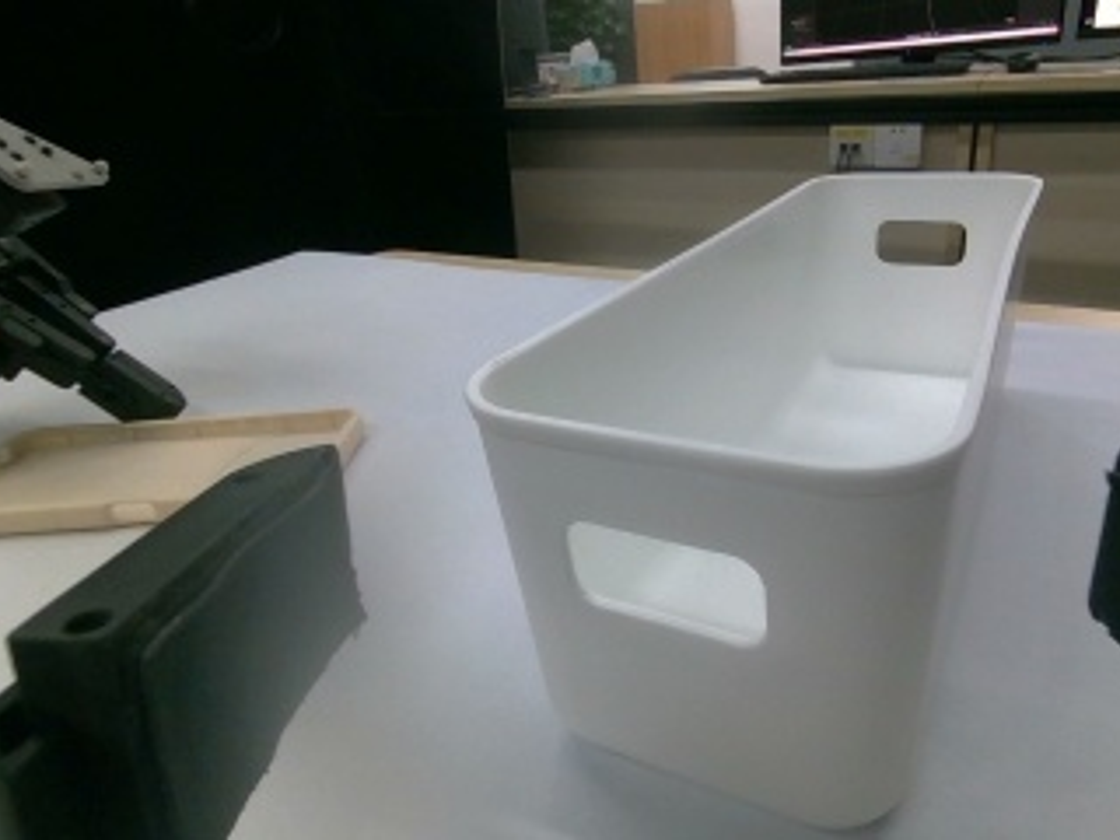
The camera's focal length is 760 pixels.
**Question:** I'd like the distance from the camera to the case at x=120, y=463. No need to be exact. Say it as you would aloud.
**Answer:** Thirty-five centimetres.

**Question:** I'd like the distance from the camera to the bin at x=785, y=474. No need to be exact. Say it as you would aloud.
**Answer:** Twelve centimetres.

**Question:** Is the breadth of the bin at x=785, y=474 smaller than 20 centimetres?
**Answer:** Yep.

